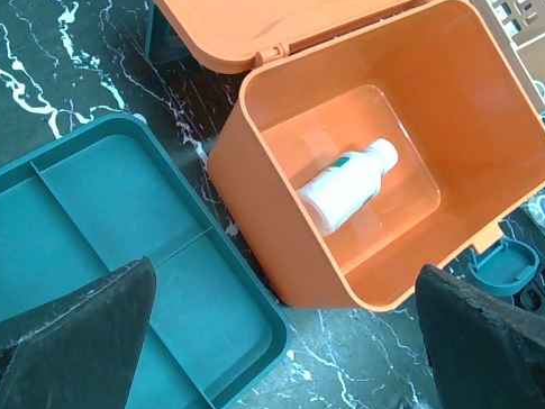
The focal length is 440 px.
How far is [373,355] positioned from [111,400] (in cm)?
29.6

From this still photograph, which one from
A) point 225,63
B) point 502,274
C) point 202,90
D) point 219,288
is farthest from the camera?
point 202,90

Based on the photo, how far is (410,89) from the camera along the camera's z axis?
41.0 centimetres

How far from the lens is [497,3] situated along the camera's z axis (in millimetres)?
466

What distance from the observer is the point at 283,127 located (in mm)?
391

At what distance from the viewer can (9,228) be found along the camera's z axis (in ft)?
0.986

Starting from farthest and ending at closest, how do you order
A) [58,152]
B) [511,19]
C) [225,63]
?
[511,19] → [58,152] → [225,63]

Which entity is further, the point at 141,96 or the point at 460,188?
the point at 460,188

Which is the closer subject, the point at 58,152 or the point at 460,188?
the point at 58,152

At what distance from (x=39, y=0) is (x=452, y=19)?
0.320 metres

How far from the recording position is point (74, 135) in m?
0.305

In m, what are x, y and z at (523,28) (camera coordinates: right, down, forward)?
(0.264, -0.185, 0.455)

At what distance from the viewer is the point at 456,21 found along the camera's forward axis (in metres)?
0.340

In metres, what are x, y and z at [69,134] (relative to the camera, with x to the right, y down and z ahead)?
(-0.138, -0.047, 0.303)

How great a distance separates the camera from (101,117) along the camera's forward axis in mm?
314

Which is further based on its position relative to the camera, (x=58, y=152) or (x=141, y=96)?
(x=141, y=96)

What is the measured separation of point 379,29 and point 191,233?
0.199m

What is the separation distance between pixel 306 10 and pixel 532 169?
0.212 m

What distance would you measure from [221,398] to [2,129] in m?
0.244

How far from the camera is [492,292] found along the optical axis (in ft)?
0.875

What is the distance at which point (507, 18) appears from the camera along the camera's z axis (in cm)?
46.4

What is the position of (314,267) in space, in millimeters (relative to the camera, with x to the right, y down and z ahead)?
(25, 38, 263)

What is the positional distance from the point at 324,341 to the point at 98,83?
0.893 ft
